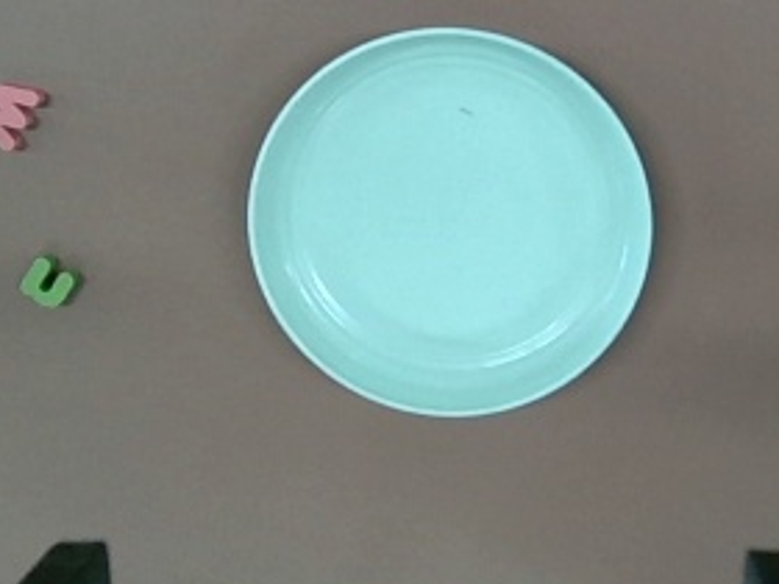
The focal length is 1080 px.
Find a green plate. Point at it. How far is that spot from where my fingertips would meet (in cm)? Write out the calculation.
Where the fingertips would meet: at (436, 574), depth ≈ 16.4 cm
Green plate: at (449, 223), depth ≈ 55.0 cm
Forward = object depth − fingertip depth = 55.0 − 16.4 = 38.6 cm
Right of the fingertips ≈ -1.9 cm
Down from the fingertips ≈ -3.9 cm
Straight-line distance = √(forward² + right² + down²) = √(38.6² + (-1.9)² + (-3.9)²) = 38.8 cm
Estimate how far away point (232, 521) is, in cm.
60.1
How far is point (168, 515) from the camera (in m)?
0.602
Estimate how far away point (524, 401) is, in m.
0.552
